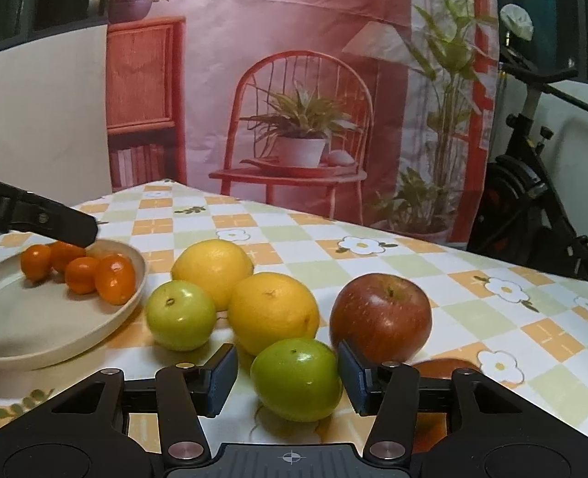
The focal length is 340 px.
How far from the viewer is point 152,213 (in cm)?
48.0

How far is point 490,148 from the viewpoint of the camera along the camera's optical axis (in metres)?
1.129

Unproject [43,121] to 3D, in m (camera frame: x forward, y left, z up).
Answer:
(0.932, 0.883, 0.443)

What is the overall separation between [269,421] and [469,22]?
1.276 m

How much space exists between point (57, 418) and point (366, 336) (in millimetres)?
162

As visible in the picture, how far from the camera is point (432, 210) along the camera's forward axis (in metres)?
1.130

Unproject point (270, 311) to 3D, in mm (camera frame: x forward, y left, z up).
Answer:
(191, 13, -41)

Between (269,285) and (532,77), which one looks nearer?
(269,285)

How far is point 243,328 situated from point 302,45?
85.3 centimetres

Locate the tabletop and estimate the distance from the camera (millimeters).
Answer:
[478, 316], 271 millimeters

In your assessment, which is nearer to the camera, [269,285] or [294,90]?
[269,285]

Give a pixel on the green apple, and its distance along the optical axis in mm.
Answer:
(297, 378), 132 mm

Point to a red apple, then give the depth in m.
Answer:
(381, 317), 0.187 m

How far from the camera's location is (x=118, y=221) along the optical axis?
0.443m

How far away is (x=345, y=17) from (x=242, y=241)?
783mm

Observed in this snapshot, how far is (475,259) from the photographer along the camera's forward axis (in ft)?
1.293

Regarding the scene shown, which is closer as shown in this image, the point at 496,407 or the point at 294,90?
the point at 496,407

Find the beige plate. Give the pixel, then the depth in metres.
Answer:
[1,344], 0.182 metres

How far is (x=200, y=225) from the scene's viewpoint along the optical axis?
442 mm

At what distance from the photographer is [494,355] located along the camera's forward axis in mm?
220

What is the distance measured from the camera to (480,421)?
58 mm
